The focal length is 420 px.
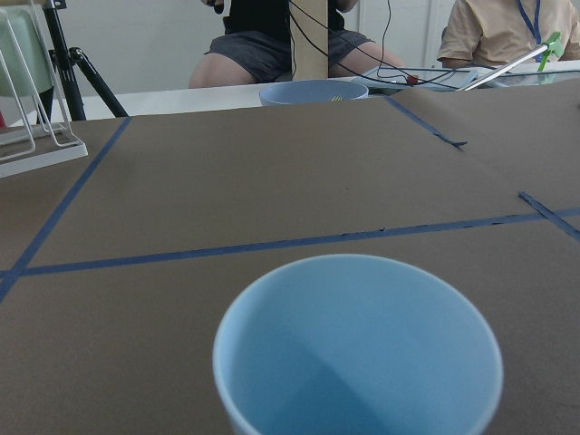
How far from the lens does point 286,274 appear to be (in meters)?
0.14

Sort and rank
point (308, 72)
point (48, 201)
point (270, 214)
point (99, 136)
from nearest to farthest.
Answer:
point (270, 214) → point (48, 201) → point (99, 136) → point (308, 72)

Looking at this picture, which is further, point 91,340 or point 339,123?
point 339,123

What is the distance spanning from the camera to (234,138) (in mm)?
531

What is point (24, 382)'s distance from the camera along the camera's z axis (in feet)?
0.69

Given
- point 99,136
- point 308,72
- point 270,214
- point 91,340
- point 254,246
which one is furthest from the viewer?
point 308,72

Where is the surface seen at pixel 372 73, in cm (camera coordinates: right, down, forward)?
(23.0, -41.3, 119.0)

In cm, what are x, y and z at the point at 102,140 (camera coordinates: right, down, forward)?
(-24.4, -10.3, 54.8)

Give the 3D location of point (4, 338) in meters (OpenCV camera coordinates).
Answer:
(-0.164, 0.068, 0.239)

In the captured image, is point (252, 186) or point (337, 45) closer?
point (252, 186)

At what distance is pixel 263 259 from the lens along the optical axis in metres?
0.30

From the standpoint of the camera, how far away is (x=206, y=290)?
27.0 cm

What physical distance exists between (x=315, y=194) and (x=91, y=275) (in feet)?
0.64

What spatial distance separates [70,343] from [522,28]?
1920mm

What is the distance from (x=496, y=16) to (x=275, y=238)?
1756 millimetres

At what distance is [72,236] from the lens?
337mm

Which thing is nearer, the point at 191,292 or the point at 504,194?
the point at 191,292

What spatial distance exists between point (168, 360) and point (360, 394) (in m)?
0.11

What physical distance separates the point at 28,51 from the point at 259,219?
34.7 cm

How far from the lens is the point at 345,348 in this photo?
0.16m

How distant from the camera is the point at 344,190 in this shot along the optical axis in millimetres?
387

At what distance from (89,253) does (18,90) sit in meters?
0.28

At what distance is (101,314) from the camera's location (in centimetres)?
25.4
